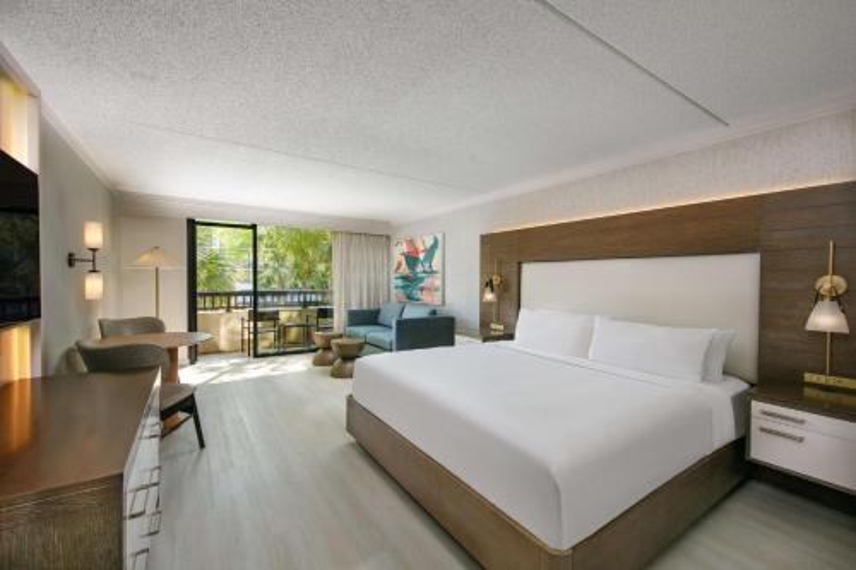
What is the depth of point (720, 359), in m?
2.391
